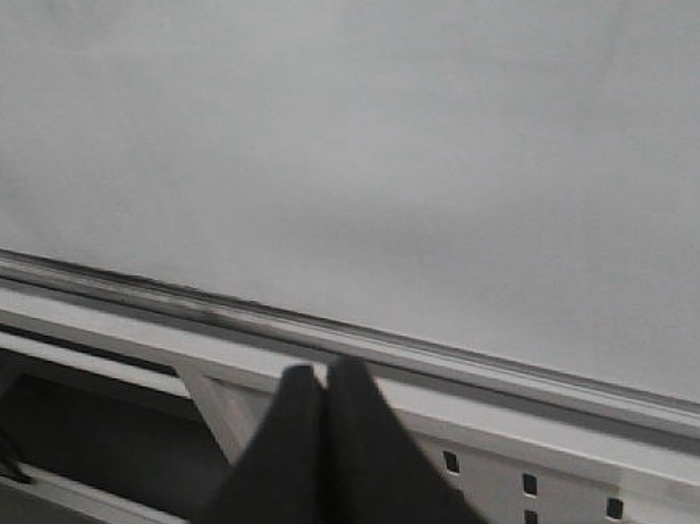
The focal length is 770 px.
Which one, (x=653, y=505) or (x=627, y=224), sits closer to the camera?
(x=627, y=224)

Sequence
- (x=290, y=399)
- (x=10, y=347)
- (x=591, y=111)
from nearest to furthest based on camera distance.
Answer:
(x=290, y=399) < (x=591, y=111) < (x=10, y=347)

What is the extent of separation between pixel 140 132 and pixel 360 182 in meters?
0.086

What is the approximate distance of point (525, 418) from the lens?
344mm

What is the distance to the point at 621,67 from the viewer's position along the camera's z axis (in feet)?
0.627

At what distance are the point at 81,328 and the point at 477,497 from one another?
234 mm

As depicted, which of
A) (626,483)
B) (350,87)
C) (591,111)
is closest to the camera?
(591,111)

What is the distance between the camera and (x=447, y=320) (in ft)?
0.985

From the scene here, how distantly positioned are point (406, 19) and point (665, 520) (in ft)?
0.930

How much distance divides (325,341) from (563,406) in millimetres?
101

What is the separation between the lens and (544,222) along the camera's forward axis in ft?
0.792

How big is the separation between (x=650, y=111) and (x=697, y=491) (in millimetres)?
191

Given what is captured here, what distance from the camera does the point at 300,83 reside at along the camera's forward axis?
0.232 m

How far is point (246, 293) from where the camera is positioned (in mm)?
342

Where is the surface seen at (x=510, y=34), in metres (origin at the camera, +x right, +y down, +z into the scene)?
(0.041, -0.058, 0.195)

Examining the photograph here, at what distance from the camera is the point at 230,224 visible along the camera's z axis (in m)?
0.304

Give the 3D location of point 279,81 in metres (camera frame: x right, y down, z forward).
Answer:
(-0.022, -0.056, 0.235)

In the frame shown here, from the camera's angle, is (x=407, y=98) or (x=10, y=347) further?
(x=10, y=347)

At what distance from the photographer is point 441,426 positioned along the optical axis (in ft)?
1.184

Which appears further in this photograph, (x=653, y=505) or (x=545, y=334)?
(x=653, y=505)

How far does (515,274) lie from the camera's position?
26.5cm

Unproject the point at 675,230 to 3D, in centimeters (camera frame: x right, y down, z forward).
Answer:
(9.3, -0.9, 22.6)

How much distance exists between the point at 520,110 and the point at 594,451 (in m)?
0.180
